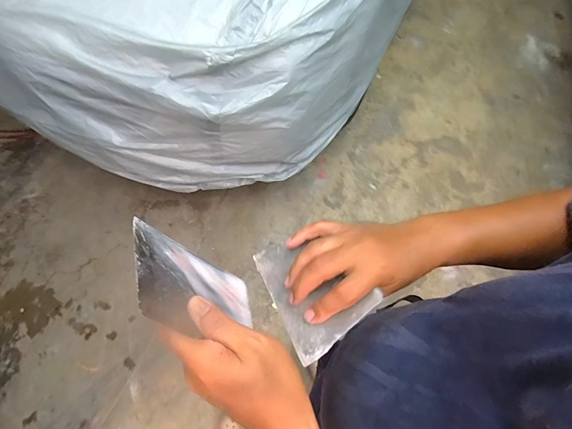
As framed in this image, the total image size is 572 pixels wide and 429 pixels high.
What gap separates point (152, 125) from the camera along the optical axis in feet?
3.44

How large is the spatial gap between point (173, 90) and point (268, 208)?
784 millimetres

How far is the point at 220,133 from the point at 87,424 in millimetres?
1216

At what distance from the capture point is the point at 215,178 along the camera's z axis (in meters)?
1.27

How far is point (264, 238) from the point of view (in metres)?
1.58

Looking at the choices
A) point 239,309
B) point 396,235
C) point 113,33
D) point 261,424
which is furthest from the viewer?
point 113,33

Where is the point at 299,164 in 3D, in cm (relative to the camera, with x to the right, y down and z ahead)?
(4.8, -19.4, 133.0)

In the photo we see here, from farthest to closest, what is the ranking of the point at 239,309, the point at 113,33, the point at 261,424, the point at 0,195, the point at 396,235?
1. the point at 0,195
2. the point at 113,33
3. the point at 396,235
4. the point at 239,309
5. the point at 261,424

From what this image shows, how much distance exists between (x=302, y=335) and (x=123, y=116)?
98.1 centimetres

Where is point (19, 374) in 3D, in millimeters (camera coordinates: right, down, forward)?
(-1088, 652, 1309)

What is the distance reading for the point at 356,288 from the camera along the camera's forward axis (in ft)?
1.05

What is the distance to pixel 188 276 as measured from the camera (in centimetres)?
29.5

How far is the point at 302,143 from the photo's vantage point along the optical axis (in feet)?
4.07

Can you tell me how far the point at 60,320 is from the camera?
139.6 cm

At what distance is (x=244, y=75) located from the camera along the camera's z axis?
955 millimetres

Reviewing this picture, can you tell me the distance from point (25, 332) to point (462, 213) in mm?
1689

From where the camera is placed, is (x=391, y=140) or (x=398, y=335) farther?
(x=391, y=140)

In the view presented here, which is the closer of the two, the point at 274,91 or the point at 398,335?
the point at 398,335

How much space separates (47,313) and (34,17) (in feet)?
3.77

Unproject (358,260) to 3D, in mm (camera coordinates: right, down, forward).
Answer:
(69, 44, 335)

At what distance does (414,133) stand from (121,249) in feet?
5.08

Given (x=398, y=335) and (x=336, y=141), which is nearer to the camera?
(x=398, y=335)

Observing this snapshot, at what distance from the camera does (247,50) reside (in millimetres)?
896
